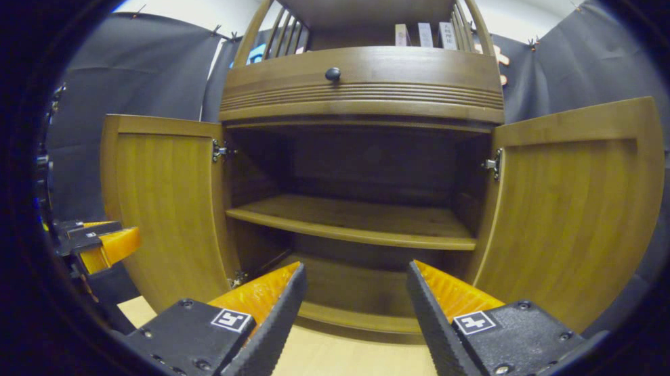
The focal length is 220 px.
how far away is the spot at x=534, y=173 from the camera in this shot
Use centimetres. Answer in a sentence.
The estimated depth of the spot at x=534, y=173 from the camera is 17.7 cm.
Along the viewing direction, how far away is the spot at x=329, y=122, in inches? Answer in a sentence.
The spot at x=329, y=122 is at a depth of 13.7 in.
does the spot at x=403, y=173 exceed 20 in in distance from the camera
yes
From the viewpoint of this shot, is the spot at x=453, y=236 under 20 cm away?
no
